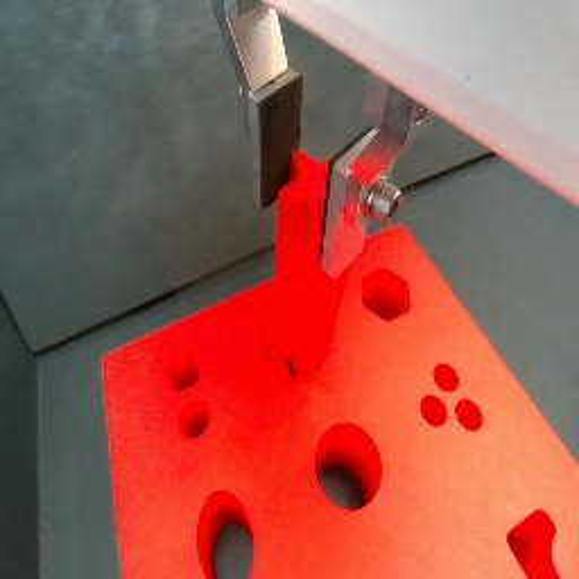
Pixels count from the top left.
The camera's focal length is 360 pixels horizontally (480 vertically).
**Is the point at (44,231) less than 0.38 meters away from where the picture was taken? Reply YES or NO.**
YES

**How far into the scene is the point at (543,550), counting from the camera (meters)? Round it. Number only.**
0.17

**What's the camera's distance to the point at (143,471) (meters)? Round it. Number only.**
0.19

